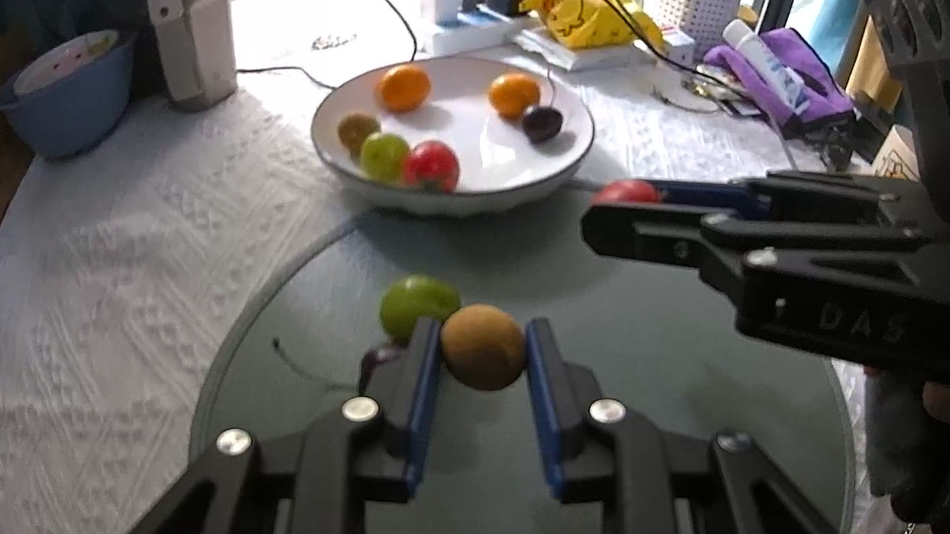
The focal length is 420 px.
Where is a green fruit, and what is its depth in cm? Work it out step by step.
Position in the image: (412, 299)
Opposite edges: (381, 324), (448, 285)
Size in the image = sqrt((448 - 381)^2 + (324 - 285)^2) = 78 px
True size: about 3.0 cm
Depth = focal length * true size / size in the image = 420 * 3.0 / 78 = 16.2 cm
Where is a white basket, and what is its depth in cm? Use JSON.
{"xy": [694, 1], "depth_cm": 39.2}
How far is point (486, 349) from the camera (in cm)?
11.0
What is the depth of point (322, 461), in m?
0.06
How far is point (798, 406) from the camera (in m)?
0.15
